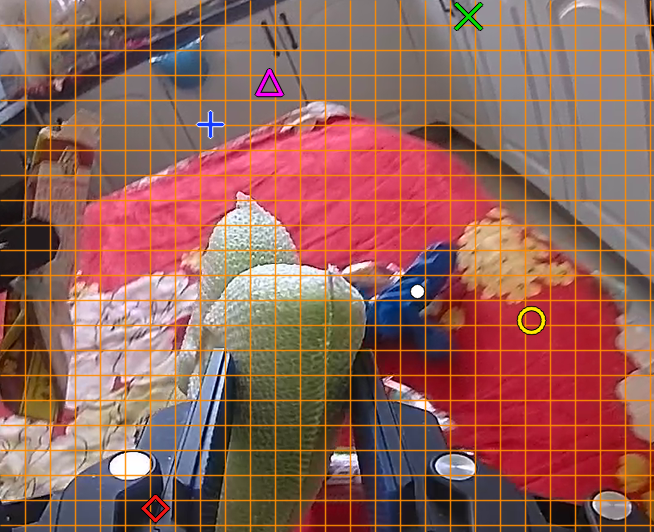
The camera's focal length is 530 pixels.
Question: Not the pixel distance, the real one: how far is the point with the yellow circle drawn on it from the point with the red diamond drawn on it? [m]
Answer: Approx. 0.25 m.

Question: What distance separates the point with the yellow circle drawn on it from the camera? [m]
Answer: Approx. 0.28 m.

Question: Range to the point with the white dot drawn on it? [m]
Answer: Approx. 0.30 m.

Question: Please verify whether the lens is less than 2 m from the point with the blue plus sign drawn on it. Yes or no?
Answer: Yes.

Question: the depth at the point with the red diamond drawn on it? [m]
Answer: Approx. 0.08 m.

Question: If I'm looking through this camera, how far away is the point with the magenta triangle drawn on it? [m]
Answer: Approx. 1.65 m.

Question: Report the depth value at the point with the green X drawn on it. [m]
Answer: Approx. 1.19 m.

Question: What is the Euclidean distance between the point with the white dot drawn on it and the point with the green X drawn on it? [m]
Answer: Approx. 1.13 m.

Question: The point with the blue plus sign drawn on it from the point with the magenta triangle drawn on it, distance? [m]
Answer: Approx. 0.24 m.

